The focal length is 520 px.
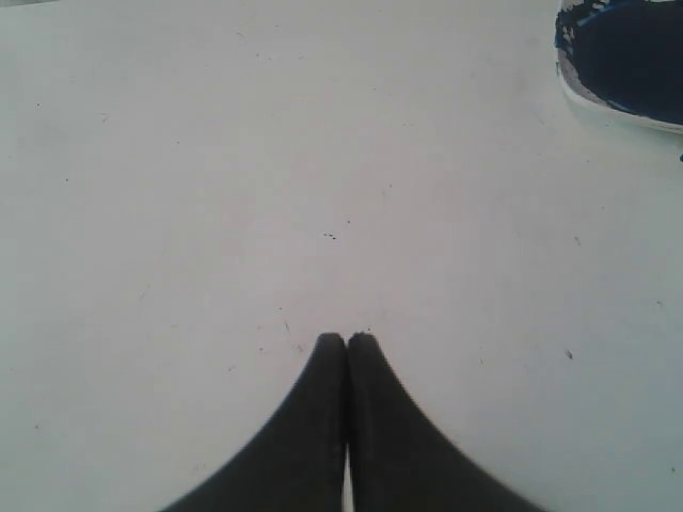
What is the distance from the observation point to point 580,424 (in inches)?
8.55

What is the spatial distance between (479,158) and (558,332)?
0.444 feet

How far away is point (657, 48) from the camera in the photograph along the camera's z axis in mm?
402

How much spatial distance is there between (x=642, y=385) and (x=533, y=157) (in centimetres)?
16.2

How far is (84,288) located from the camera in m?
0.295

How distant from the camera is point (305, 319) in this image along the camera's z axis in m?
0.267

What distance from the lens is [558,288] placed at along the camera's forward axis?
0.268m

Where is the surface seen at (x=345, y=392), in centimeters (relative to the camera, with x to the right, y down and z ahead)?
(0.1, 2.7, 9.1)

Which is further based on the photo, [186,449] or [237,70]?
[237,70]

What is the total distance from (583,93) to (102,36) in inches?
16.73

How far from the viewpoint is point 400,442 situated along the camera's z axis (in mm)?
75

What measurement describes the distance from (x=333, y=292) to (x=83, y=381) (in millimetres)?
127

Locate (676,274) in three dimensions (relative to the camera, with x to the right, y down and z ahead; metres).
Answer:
(0.170, 0.021, 0.268)

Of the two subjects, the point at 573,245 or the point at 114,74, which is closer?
the point at 573,245

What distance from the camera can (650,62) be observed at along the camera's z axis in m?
0.391

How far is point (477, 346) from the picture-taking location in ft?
0.812

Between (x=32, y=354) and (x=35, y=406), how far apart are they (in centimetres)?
3.2

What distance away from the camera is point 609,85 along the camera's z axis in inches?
14.79

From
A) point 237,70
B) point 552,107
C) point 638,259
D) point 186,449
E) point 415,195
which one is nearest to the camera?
point 186,449

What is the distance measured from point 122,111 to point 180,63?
0.246ft

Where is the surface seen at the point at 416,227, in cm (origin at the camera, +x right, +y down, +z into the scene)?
(4.5, -0.3, 30.6)

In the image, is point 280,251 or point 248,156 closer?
point 280,251

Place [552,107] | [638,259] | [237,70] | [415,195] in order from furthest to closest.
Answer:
[237,70]
[552,107]
[415,195]
[638,259]
